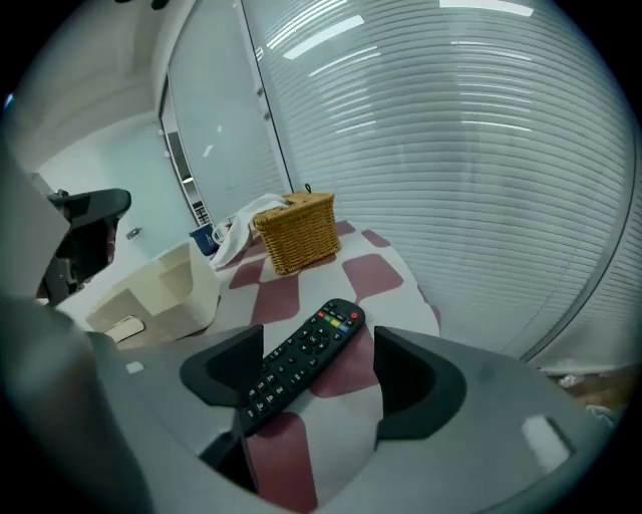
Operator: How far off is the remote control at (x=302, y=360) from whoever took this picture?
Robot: Approx. 10.5 centimeters.
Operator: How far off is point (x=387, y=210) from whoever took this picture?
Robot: Approx. 38.4 centimeters.
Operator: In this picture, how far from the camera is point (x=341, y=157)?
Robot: Approx. 36.9 centimeters.
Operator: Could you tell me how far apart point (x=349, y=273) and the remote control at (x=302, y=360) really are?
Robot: Approx. 13.2 centimeters.
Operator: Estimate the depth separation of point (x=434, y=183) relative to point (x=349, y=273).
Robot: Approx. 6.8 centimeters.
